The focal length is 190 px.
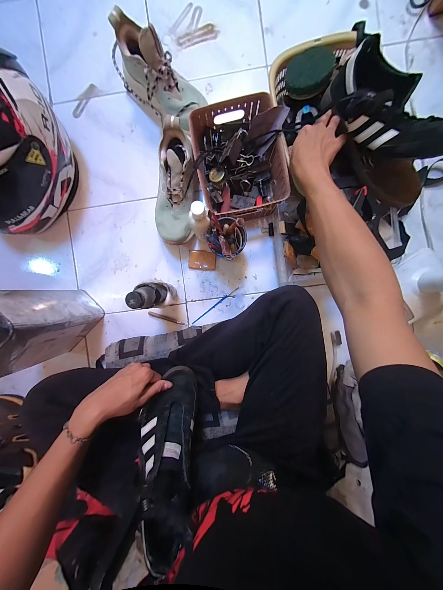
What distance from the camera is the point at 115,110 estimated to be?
54.0 centimetres

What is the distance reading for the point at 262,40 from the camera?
51.4 cm

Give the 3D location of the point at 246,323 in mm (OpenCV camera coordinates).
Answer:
(54, 61, 412)

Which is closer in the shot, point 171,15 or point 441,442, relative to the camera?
point 441,442

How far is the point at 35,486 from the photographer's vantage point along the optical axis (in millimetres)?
261

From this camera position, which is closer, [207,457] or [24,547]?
[24,547]

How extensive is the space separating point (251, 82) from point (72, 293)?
0.744m

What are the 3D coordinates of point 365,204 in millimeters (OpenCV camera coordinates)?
(293, -185, 393)

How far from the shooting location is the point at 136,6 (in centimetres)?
53.1

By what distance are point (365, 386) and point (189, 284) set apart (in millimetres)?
431

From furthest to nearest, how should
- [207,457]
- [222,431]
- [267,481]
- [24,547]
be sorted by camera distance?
[222,431] → [207,457] → [267,481] → [24,547]

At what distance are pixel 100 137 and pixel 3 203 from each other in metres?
0.293

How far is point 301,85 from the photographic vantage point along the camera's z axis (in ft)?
1.362

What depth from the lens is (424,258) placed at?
0.463 m

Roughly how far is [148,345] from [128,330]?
9.3cm

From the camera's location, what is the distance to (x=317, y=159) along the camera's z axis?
340 mm

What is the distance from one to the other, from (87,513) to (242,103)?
1.050 metres

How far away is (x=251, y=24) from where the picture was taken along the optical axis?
0.516 meters

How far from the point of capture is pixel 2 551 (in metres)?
0.233

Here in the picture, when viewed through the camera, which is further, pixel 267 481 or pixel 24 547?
pixel 267 481

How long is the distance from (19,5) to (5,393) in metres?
1.101

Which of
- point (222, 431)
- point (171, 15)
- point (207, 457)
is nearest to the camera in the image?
point (207, 457)

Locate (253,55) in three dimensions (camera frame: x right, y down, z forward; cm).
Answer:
(8.5, -64.2, 51.8)
